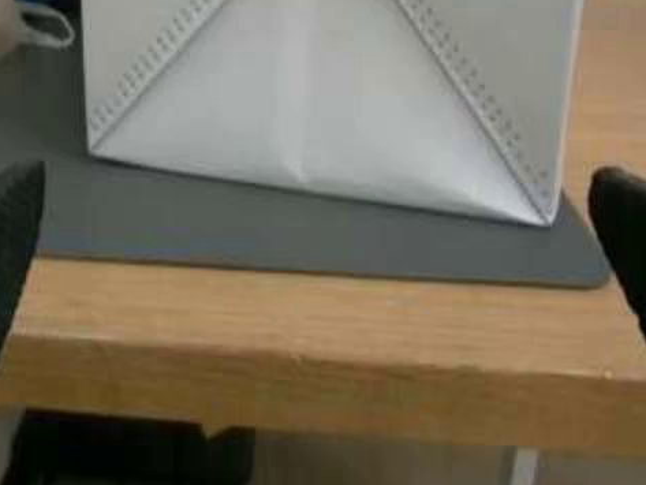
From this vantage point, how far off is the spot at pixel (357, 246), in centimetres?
I'd say 22 cm.
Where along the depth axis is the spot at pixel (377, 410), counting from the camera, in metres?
About 0.18 m from the camera.
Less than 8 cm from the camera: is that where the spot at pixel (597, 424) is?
Nope.
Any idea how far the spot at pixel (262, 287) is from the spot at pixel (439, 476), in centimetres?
That's roughly 113 cm.
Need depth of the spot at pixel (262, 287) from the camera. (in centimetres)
It's roughly 20 cm from the lens.
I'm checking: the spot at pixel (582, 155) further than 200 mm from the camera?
Yep.
